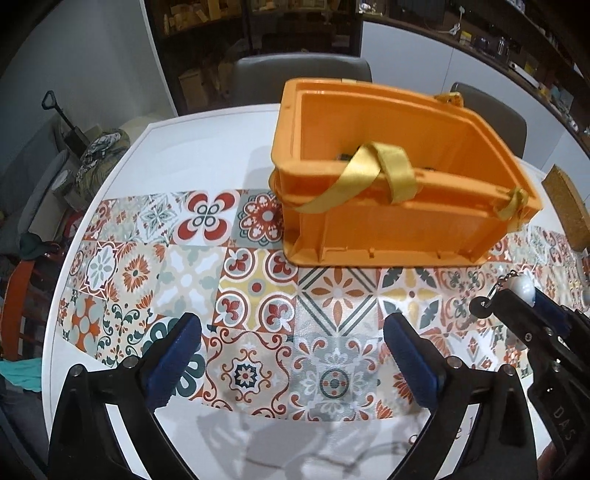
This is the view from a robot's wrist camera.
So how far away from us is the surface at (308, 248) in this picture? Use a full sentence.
The surface at (308, 248) lies at roughly 25.5 centimetres from the camera.
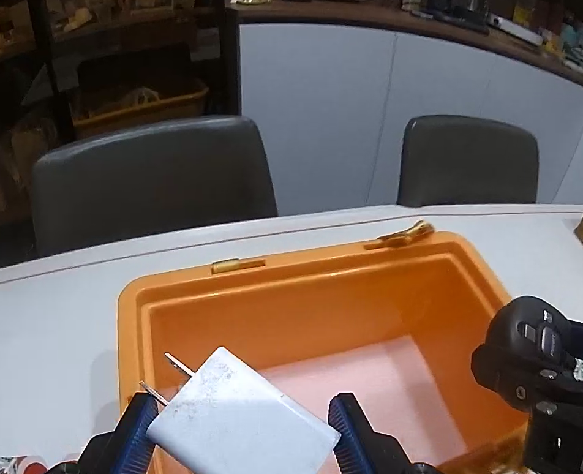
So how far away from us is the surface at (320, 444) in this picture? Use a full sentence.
The surface at (320, 444) lies at roughly 9.3 centimetres from the camera.
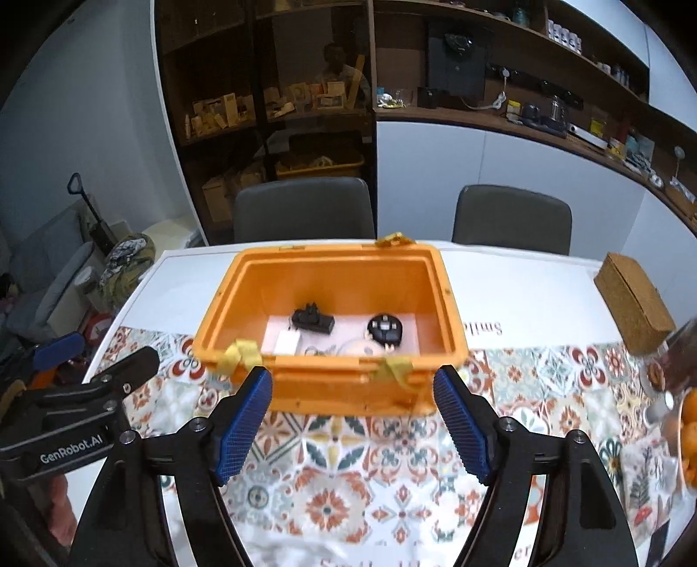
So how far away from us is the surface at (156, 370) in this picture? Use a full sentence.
The surface at (156, 370) lies at roughly 12.5 centimetres from the camera.
